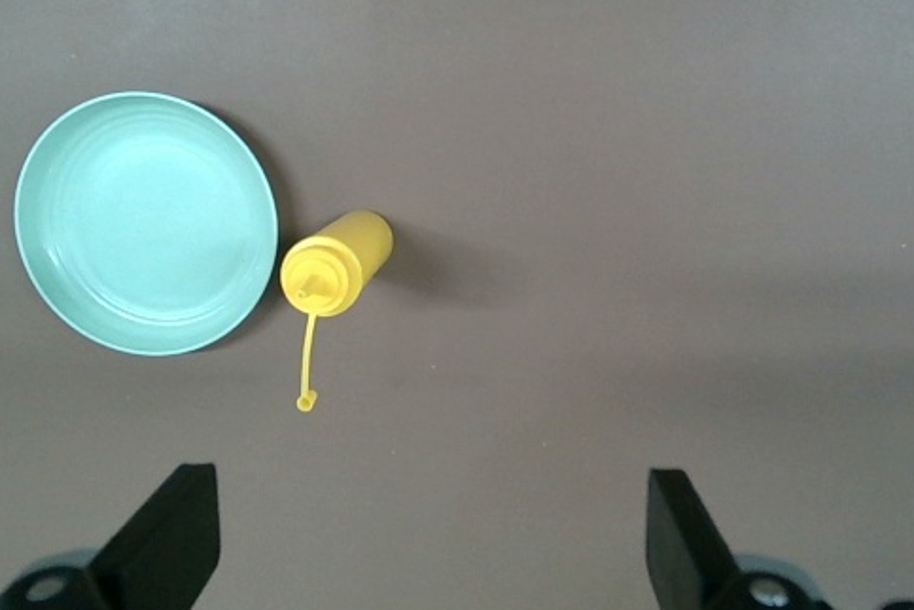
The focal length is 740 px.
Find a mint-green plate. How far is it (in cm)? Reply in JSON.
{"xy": [144, 199], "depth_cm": 55.7}
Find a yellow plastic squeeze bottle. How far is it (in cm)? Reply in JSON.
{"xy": [333, 262], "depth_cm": 41.2}
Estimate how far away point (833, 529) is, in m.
0.585
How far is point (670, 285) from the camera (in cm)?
55.8
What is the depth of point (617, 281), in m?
0.559
